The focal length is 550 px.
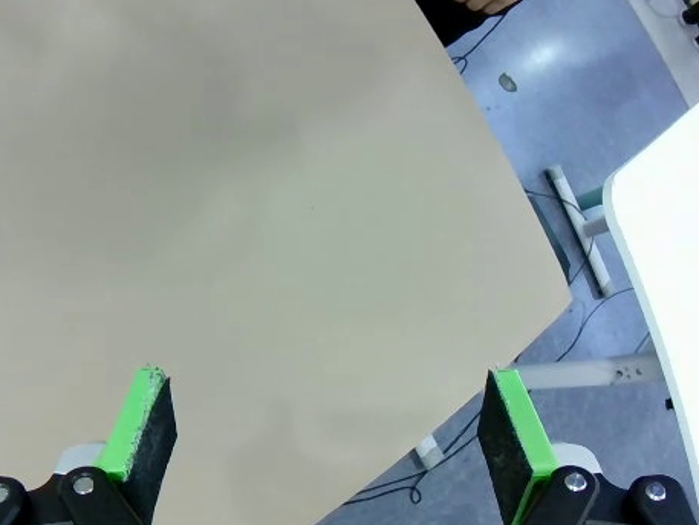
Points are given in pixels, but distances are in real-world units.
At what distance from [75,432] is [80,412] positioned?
0.012 meters

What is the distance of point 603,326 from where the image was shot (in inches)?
74.66

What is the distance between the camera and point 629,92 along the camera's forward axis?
7.888 ft

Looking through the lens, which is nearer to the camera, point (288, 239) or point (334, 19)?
point (288, 239)

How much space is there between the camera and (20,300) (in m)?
0.286

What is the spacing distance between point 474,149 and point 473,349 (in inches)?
6.88

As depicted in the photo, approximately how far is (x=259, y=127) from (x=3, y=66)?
186 mm

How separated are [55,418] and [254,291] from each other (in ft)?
0.489

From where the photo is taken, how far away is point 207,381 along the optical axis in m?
0.329

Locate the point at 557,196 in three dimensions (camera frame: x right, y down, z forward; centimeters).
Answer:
(75.6, -23.5, 191.7)

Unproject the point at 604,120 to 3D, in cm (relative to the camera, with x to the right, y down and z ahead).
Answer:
(112.9, -61.5, 221.8)

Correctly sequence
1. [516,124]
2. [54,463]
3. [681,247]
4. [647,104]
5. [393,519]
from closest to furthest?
[54,463] → [681,247] → [393,519] → [516,124] → [647,104]

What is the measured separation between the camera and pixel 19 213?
0.967 ft

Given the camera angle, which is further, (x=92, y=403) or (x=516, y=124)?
(x=516, y=124)

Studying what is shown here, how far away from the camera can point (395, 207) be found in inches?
16.65

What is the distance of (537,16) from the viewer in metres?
2.163

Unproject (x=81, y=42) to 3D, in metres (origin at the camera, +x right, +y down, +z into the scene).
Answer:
(-0.183, -0.153, 0.333)

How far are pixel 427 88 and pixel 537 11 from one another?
2.090 metres

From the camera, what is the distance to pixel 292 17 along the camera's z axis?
41.9 cm

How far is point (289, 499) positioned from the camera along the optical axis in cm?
33.7

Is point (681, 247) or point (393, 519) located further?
point (393, 519)

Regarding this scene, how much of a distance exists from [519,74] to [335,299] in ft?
6.176

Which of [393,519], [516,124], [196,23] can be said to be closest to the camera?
[196,23]
